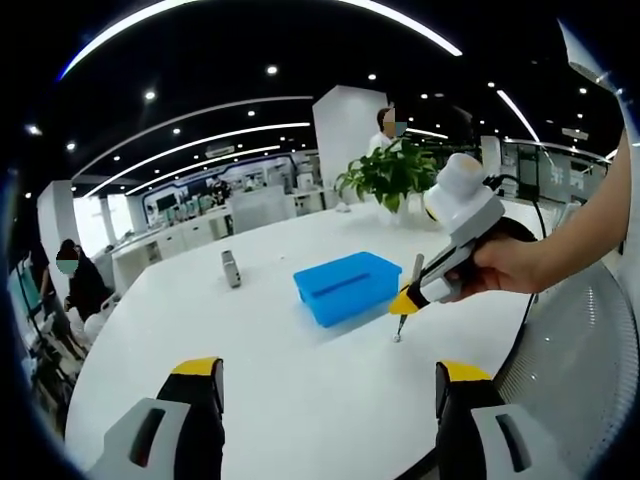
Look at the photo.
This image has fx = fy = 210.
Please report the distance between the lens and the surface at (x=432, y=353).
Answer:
approx. 9 inches
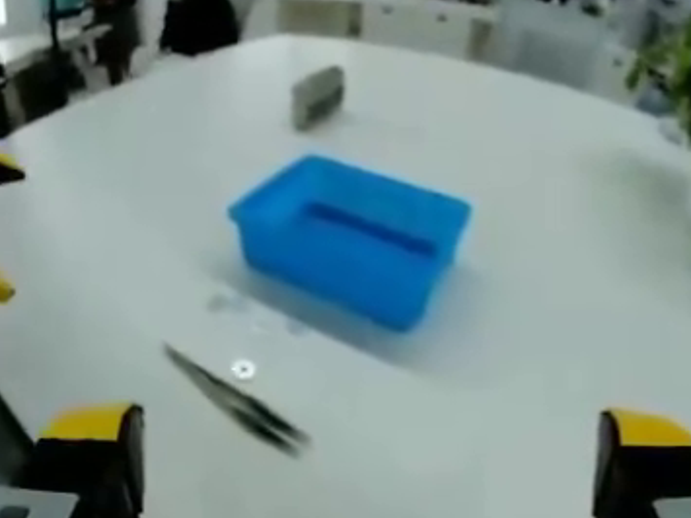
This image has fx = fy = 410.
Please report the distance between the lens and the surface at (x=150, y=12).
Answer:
approx. 117 inches
